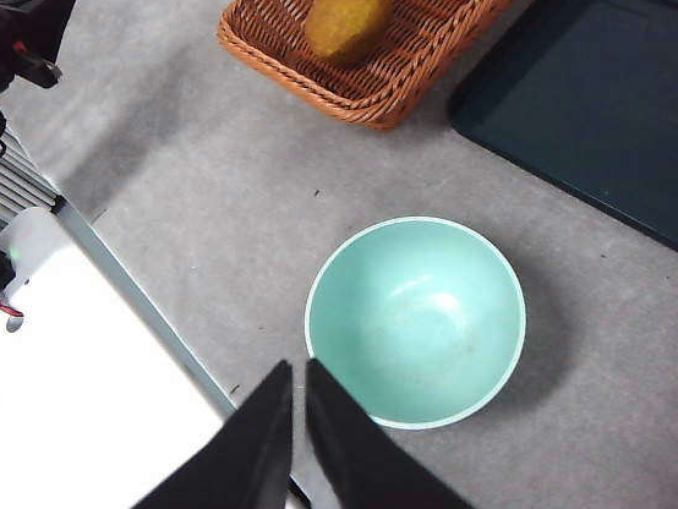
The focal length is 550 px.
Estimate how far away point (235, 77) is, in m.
0.517
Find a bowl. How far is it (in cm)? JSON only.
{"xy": [416, 321], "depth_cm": 35.8}
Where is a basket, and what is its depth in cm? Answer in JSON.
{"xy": [384, 40], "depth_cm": 45.4}
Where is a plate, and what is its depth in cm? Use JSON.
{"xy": [580, 89], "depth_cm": 37.8}
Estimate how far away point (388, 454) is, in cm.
8.1
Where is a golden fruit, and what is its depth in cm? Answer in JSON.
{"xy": [349, 17], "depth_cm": 41.7}
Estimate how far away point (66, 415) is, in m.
0.426
